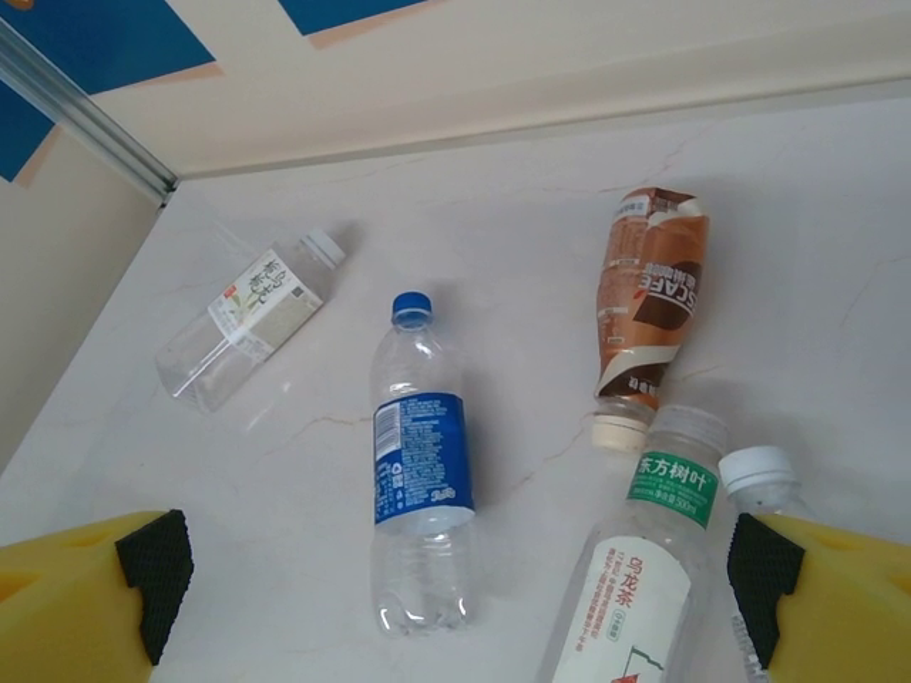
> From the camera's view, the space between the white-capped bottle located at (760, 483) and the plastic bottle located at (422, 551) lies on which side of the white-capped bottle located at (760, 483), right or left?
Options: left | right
left
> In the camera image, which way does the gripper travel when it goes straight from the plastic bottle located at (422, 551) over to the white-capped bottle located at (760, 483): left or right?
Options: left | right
right
